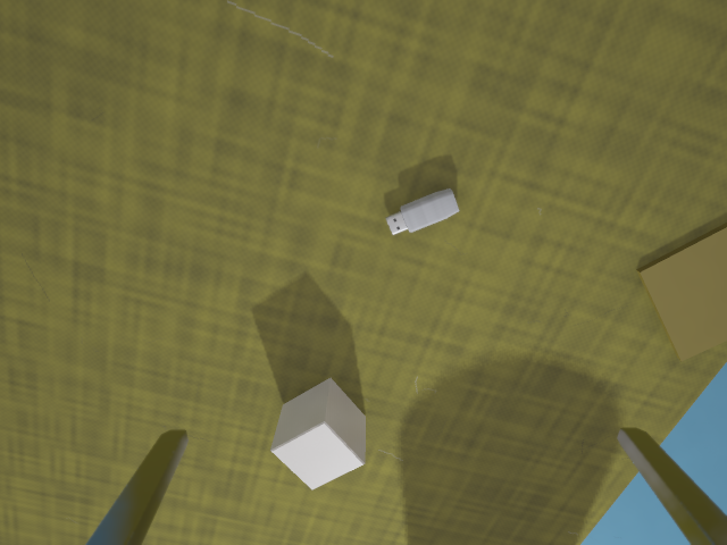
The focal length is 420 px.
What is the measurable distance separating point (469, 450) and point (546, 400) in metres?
0.050

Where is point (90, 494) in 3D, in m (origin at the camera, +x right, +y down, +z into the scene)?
(-0.162, 0.132, 0.248)

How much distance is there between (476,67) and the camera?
15.2 cm

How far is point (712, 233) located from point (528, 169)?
83 millimetres

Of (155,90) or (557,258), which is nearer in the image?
(155,90)

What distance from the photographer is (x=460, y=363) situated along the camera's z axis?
20.5 centimetres

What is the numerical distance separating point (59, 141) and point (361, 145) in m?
0.119

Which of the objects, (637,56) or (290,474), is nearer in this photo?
(637,56)

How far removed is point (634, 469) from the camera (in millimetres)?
232

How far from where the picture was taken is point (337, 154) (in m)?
0.166

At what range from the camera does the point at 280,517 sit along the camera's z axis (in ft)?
0.832

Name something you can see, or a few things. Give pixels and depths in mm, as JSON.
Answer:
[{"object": "cube", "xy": [320, 435], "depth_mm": 185}, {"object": "plug", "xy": [424, 211], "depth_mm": 167}, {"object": "tile", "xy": [691, 293], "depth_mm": 184}]

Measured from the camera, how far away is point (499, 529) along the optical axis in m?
0.255

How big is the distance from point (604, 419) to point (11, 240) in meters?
0.296

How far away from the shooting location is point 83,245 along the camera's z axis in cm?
18.3

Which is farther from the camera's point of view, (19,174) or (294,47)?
(19,174)

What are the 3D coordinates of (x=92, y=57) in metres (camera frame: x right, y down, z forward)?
(-0.099, -0.079, 0.153)

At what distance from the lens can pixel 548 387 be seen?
0.210 m
